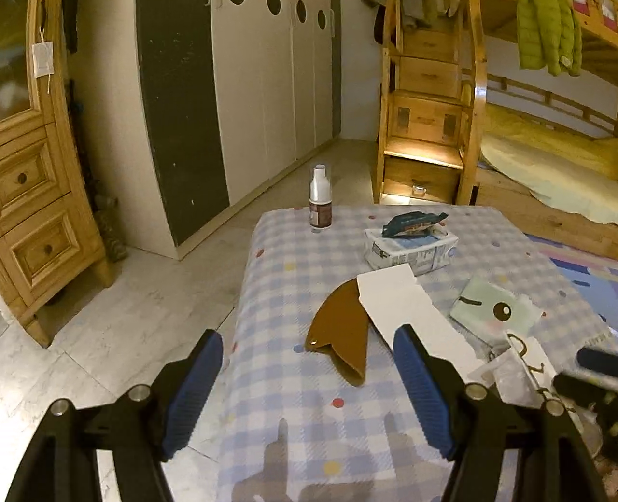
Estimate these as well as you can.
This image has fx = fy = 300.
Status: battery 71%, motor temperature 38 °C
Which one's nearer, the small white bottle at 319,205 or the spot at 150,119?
small white bottle at 319,205
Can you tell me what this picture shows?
A robot gripper reaches over a table with a checked cloth and assorted items on it, in a bedroom with a wooden bunk bed and cabinets.
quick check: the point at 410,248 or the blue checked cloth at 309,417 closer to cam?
blue checked cloth
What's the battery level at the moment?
71%
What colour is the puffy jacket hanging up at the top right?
Yellow-green
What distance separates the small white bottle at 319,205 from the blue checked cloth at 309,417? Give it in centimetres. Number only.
29.3
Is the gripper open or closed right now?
The gripper is open.
